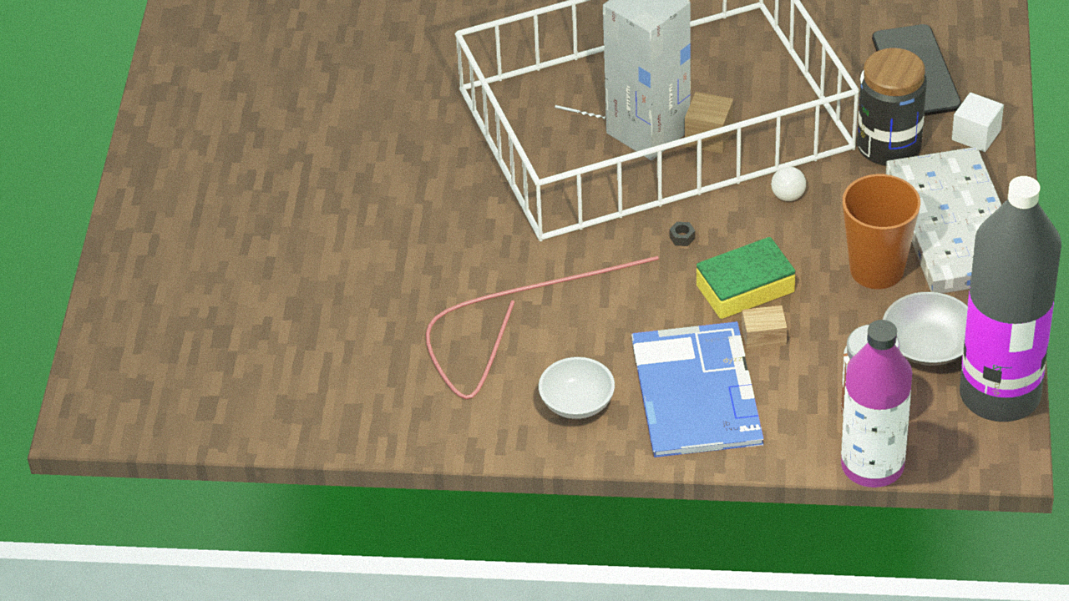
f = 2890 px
The depth of the book at [696, 390] is 3.13 m.
The camera is separated from the box at [646, 71] by 3.30 m.
Of the block at [764, 327] and the spot at pixel [56, 264], the one sitting further away is the spot at pixel [56, 264].
